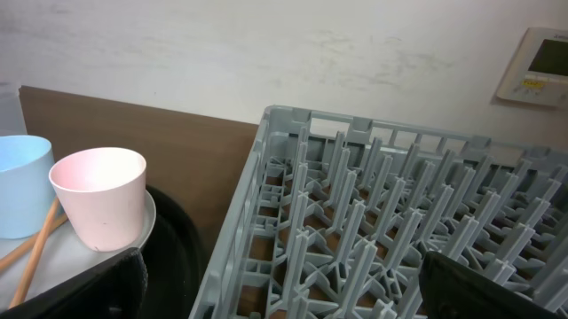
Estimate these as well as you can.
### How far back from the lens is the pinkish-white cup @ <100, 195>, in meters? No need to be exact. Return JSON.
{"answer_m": 0.24}

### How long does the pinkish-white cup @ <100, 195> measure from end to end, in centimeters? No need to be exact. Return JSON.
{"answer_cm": 10}

